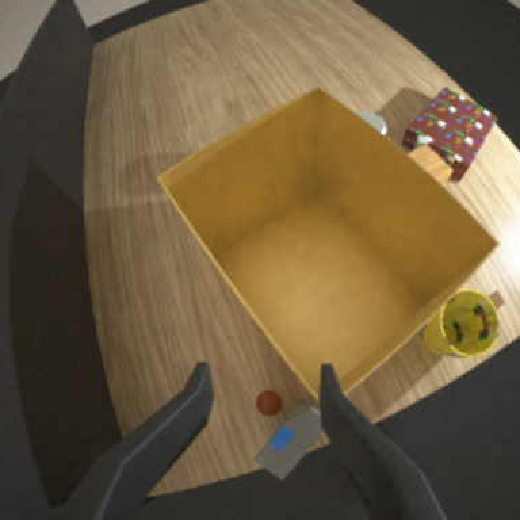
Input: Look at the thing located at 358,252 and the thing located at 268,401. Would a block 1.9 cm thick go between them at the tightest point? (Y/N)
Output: Y.
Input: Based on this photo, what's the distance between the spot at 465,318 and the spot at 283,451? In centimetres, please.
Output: 31.5 cm.
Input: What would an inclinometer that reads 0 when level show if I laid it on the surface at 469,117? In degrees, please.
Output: 0 degrees.
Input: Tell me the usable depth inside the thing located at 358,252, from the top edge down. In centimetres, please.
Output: 22.7 cm.
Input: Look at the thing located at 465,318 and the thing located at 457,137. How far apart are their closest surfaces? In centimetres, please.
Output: 27.1 cm.
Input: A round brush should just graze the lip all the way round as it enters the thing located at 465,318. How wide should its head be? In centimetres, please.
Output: 8.3 cm.
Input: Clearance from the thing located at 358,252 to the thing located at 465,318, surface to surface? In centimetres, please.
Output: 0.7 cm.
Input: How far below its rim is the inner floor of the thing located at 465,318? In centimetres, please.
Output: 9.9 cm.
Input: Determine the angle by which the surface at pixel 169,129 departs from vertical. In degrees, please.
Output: 90 degrees.
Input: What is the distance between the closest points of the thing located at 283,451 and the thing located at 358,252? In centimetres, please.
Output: 0.8 cm.
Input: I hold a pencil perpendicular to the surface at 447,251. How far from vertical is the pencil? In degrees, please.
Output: 90 degrees.
